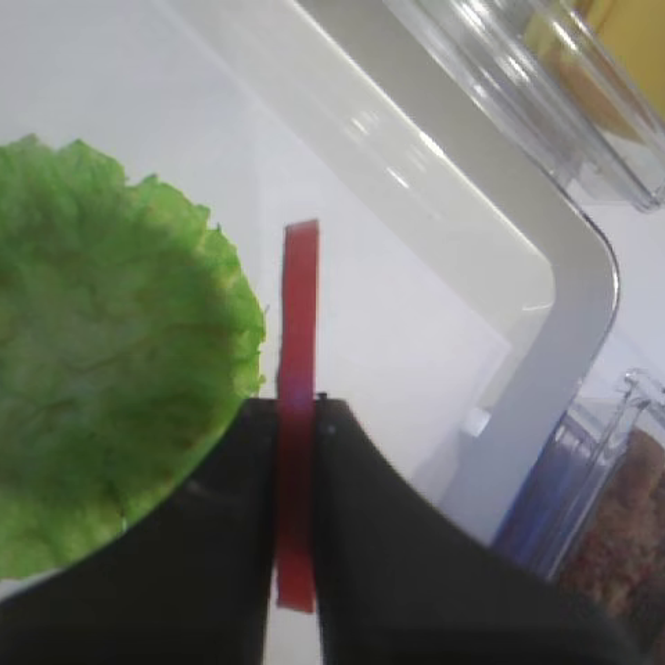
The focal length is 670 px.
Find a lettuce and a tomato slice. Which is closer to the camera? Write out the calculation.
Lettuce: pixel (45, 359), depth ≈ 18.6 cm
Tomato slice: pixel (298, 348), depth ≈ 11.5 cm
Compare the depths: 11.5 < 18.6
Closer to the camera: tomato slice
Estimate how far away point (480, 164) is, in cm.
26.2
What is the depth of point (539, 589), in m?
0.061
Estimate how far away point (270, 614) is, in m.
0.241
